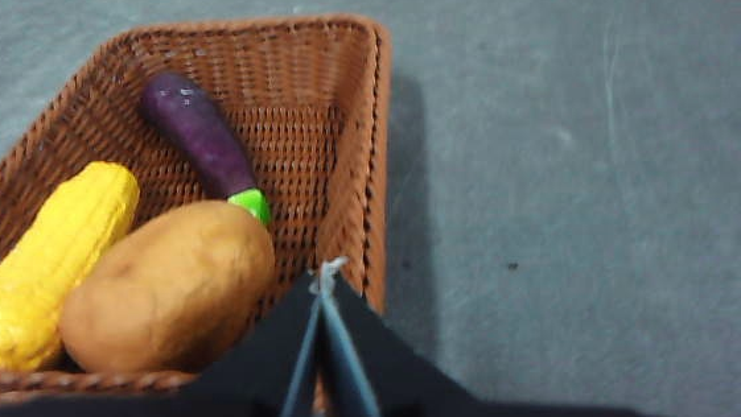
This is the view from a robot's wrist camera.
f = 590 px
To reach the eggplant, the brown wicker basket seen at [299, 85] would have to move horizontally in the image, toward the left.
The vertical direction in the picture that takes the potato to the eggplant is up.
to get centred horizontally in the frame, the potato needs to go right.
versus the potato, the brown wicker basket seen at [299, 85] in camera depth: farther
Along the image's vertical axis, the potato is displaced from the brown wicker basket seen at [299, 85] in this direction: down.
